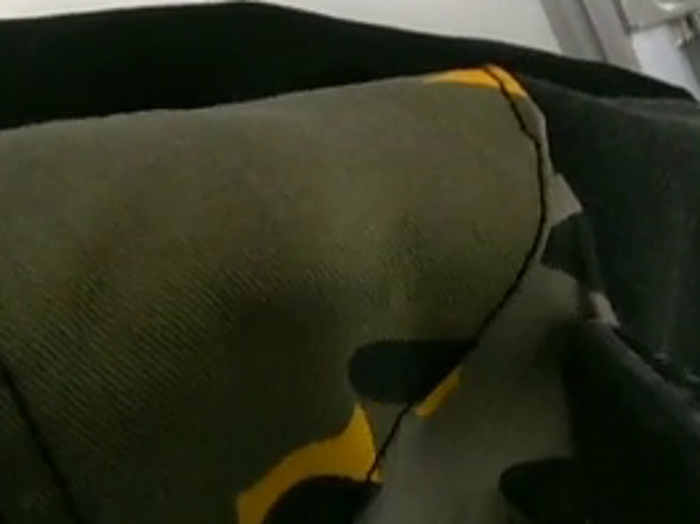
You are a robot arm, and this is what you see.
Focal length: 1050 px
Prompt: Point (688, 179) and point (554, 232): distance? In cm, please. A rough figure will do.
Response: 3cm

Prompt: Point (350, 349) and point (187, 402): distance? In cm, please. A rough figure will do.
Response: 2cm

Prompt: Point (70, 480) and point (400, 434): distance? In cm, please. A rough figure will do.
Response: 4cm

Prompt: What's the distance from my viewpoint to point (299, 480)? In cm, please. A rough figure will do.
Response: 12cm

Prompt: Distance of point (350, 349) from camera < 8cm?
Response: no

